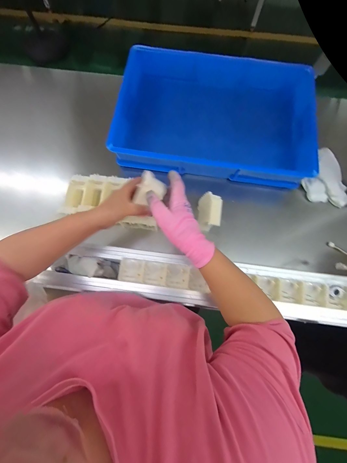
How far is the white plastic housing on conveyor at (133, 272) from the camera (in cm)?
43.2
